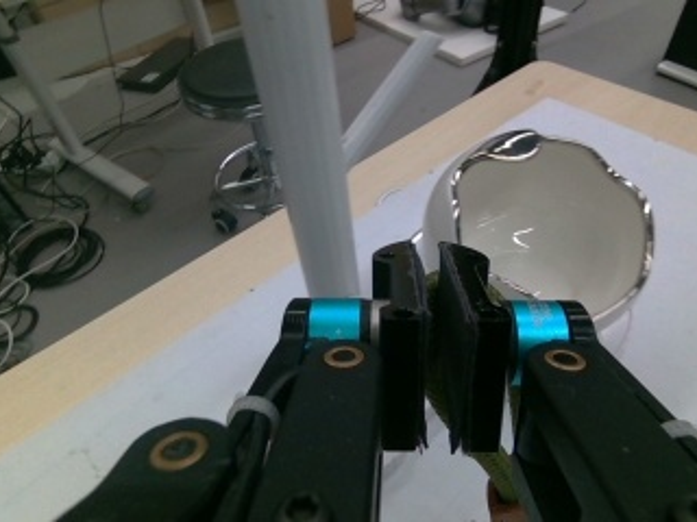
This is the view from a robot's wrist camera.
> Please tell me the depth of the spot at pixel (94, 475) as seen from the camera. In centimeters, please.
28.3 cm.
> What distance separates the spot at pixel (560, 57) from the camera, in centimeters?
198.0 cm.
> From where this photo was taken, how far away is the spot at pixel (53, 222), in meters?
1.463 m.
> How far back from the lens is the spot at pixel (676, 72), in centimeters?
173.8 cm.
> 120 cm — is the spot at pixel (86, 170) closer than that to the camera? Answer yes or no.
No.
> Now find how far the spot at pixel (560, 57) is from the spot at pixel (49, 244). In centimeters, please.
204.7 cm.
